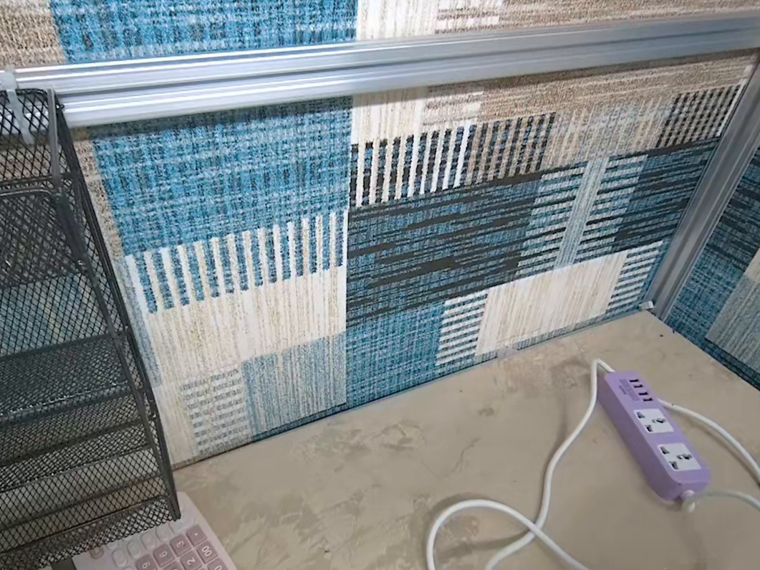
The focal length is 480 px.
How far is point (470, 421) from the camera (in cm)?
61.0
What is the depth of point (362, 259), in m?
0.511
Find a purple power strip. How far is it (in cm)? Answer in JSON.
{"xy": [675, 469], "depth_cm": 52.6}
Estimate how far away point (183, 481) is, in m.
0.540
